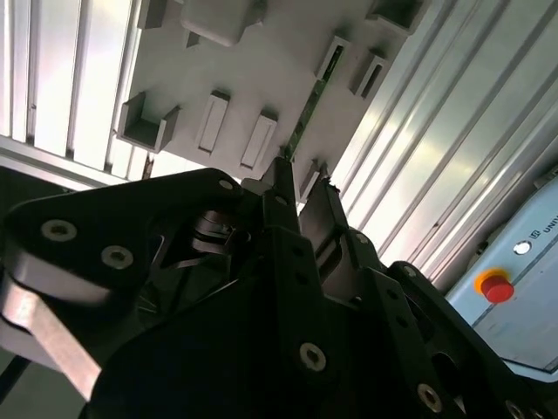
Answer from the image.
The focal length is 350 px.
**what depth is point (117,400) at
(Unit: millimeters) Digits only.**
51

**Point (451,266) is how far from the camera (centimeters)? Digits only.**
41.9

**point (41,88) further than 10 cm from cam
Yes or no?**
Yes.

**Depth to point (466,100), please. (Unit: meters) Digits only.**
0.318

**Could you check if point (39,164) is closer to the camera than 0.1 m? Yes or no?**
No.

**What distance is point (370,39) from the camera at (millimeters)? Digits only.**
287

